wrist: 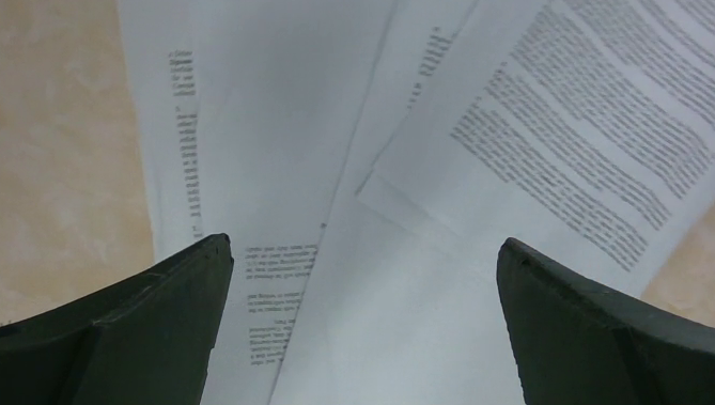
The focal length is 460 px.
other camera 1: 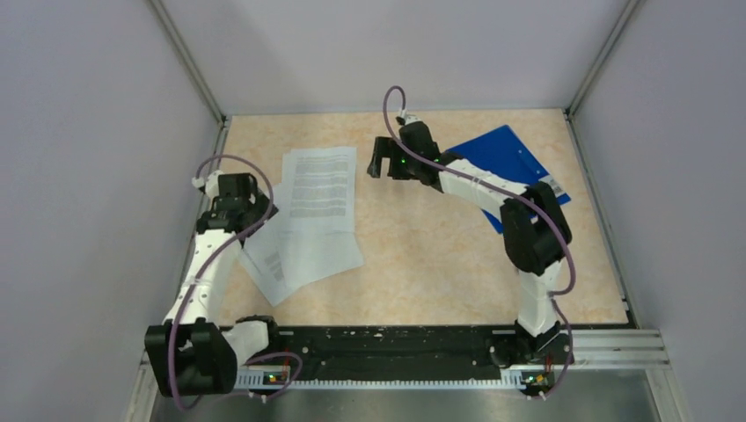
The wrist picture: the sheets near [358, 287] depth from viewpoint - 29.1cm.
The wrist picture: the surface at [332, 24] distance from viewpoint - 26.3cm.
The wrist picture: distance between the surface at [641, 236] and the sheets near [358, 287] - 19.6cm.
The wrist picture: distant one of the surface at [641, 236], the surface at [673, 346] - The surface at [641, 236].
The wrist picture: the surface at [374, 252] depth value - 28.8cm.
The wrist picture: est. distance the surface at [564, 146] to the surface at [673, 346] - 25.2cm.
